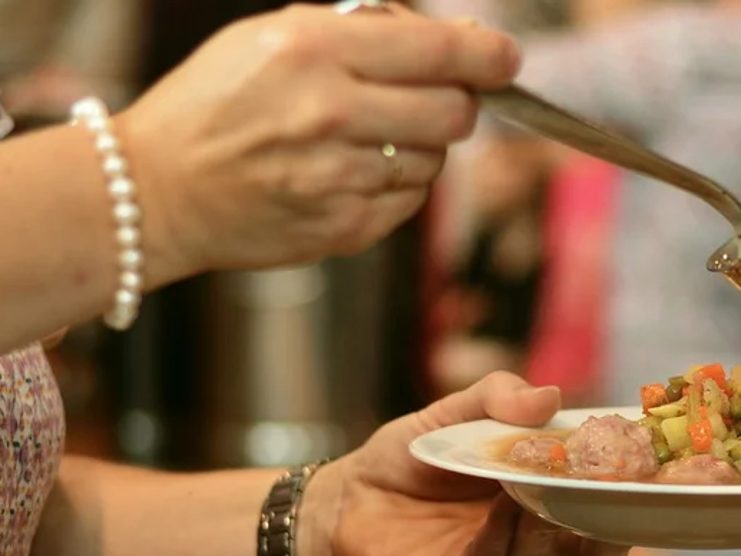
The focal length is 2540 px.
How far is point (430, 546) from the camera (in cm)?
114.5
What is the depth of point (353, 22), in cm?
87.4
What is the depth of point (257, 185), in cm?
87.3
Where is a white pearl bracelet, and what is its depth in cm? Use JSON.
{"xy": [121, 209], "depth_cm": 86.4}
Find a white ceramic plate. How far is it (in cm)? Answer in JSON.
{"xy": [708, 503], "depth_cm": 99.3}
